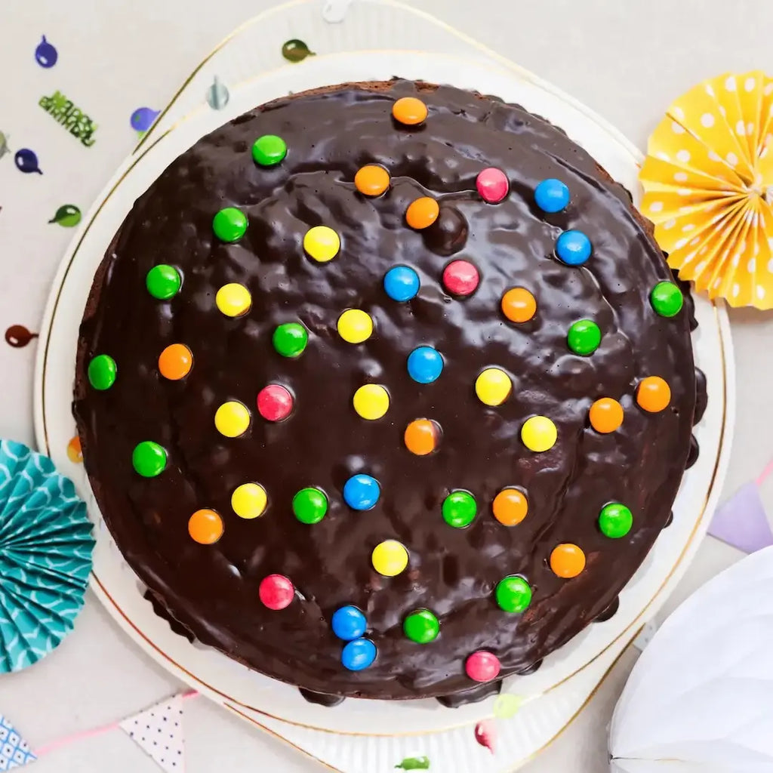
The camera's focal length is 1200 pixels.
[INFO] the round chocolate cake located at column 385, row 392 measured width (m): 0.248
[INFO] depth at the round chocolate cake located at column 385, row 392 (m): 0.473
